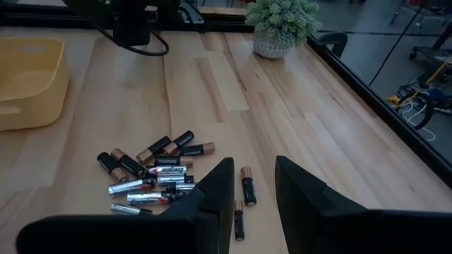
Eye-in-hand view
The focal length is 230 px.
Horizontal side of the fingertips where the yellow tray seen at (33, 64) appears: left
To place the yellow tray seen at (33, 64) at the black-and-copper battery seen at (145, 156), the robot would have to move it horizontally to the right in the image.
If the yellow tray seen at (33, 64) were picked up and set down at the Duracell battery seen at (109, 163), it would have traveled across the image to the right.
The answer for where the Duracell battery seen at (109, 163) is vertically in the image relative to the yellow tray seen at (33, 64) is down.
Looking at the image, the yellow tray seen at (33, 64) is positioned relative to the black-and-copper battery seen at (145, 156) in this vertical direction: up.
